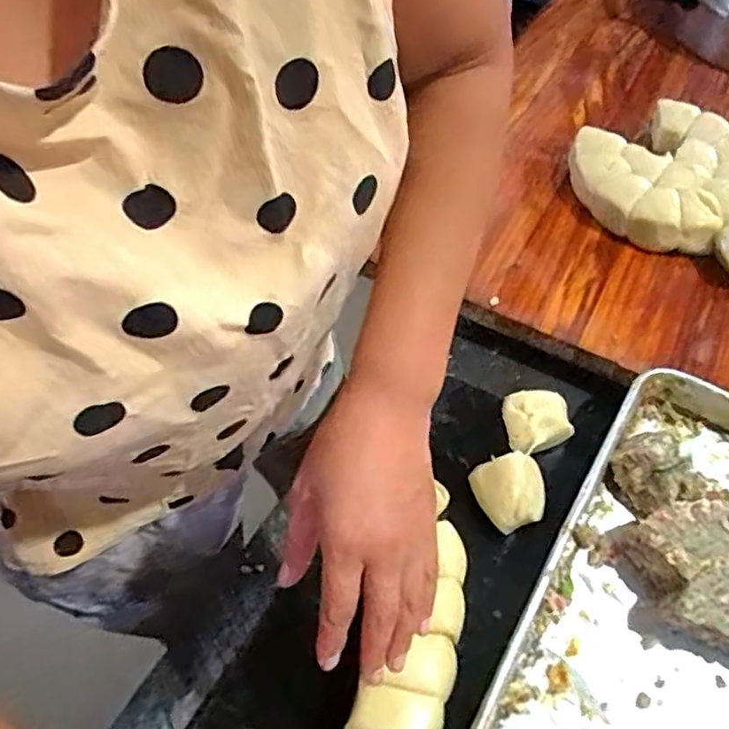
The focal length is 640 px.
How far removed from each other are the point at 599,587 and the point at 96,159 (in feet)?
1.510

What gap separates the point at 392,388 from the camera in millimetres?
367

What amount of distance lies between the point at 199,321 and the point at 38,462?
8.4 cm

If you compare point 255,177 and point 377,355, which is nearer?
point 255,177

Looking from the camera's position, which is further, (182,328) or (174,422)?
(174,422)

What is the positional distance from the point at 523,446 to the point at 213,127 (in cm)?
38.0

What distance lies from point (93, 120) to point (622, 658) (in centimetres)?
48.8

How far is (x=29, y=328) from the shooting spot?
233 mm

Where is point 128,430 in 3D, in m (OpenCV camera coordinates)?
(-0.100, 0.029, 0.291)

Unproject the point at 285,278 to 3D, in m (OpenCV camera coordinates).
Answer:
(-0.034, -0.039, 0.299)

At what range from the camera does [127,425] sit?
28.6cm

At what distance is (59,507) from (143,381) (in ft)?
0.739

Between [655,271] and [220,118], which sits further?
[655,271]

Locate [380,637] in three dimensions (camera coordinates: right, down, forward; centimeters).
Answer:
(1.0, 15.7, 36.8)

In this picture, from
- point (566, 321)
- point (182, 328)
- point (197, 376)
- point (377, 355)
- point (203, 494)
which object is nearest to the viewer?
point (182, 328)

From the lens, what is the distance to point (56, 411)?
0.845 feet

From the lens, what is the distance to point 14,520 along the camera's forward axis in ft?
1.448

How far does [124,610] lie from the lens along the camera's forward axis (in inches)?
24.12

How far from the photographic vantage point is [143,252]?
10.04 inches

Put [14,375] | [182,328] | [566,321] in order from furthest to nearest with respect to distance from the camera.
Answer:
1. [566,321]
2. [182,328]
3. [14,375]

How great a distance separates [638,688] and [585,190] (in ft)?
1.646

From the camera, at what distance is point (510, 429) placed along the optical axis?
1.825 feet

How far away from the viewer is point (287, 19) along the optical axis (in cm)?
24.0
